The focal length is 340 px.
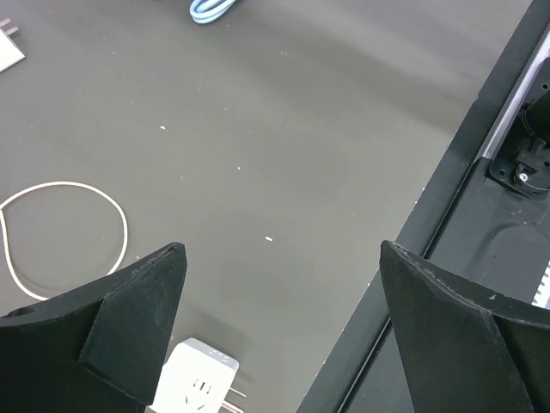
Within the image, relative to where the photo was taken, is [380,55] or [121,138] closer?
[121,138]

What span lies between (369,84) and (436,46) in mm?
114

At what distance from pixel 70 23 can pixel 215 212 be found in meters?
0.329

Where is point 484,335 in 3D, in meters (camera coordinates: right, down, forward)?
(0.044, 0.027, 0.071)

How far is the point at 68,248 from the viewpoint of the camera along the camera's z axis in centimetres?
36.3

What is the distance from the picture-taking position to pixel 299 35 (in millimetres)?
446

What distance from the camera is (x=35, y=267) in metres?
0.356

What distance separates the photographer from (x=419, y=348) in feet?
0.343

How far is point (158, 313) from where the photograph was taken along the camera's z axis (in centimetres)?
11.7

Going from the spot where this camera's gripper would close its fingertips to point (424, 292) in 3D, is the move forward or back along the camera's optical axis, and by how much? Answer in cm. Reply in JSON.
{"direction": "back", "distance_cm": 4.9}

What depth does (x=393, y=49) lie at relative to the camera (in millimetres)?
445

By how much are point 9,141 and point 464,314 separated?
0.493 m

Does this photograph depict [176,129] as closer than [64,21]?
Yes

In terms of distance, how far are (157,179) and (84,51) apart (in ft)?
0.684

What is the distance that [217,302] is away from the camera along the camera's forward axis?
0.353m

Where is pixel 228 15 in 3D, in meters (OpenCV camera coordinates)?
(-0.069, -0.259, 0.451)

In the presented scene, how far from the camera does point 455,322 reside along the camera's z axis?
83mm

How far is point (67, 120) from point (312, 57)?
1.037ft

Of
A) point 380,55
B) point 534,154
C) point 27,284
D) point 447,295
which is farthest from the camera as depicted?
point 380,55

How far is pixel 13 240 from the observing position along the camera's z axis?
0.364m

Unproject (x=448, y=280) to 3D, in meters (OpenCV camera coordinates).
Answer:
(0.049, 0.021, 0.097)

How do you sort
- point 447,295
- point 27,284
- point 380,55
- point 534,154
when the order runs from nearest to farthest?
1. point 447,295
2. point 27,284
3. point 534,154
4. point 380,55

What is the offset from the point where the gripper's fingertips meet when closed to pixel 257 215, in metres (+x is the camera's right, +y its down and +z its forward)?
(-0.026, -0.010, 0.230)

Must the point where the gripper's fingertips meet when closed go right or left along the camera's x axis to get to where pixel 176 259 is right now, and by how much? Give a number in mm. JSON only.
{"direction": "left", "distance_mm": 43}

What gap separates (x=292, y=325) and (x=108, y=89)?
360 mm

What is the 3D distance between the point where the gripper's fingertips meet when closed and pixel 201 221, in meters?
0.243

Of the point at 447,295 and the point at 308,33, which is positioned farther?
the point at 308,33
